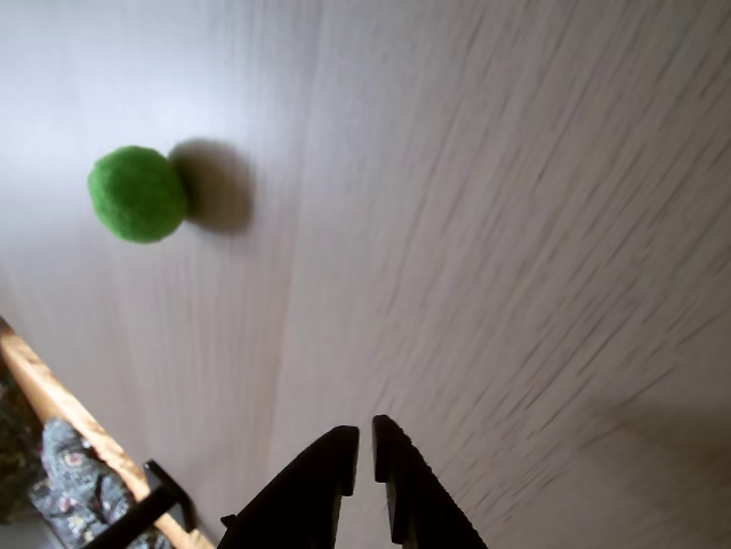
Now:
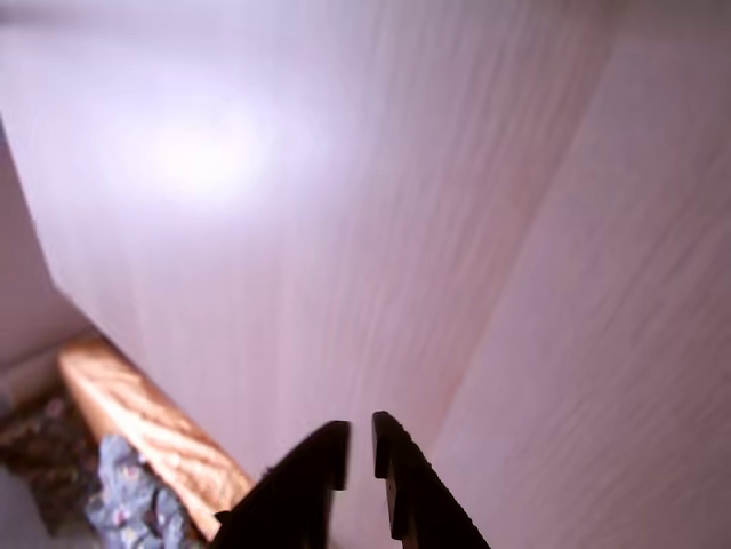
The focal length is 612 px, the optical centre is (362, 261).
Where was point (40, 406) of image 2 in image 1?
out of view
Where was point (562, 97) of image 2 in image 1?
out of view
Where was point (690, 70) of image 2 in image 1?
out of view
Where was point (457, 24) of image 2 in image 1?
out of view
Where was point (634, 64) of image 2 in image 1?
out of view
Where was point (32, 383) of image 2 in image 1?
out of view
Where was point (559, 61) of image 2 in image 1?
out of view
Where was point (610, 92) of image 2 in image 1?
out of view
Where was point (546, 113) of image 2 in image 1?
out of view
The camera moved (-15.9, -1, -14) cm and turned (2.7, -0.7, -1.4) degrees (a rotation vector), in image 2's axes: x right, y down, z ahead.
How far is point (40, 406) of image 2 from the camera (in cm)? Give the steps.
In image 1: out of view, so can't triangulate
Depth ≈ 271.9 cm
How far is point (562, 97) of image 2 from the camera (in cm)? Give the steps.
In image 1: out of view, so can't triangulate
Depth ≈ 34.0 cm
